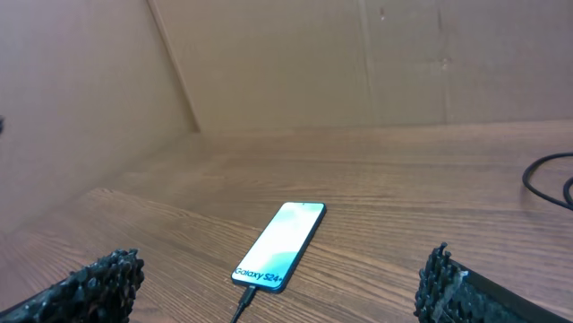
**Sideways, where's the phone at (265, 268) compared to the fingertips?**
1.0 in left

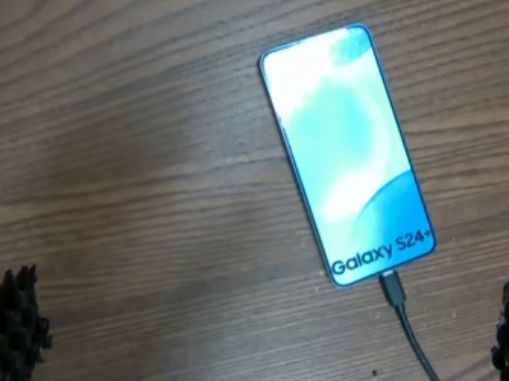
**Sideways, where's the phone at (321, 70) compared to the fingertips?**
1.2 in right

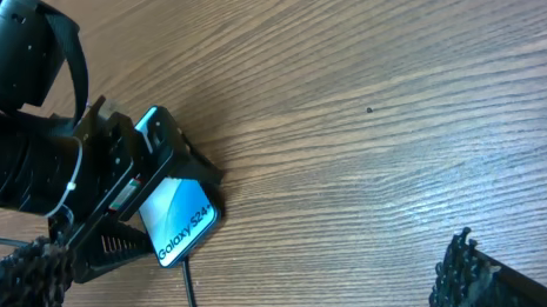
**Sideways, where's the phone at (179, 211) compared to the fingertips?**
2.8 in left

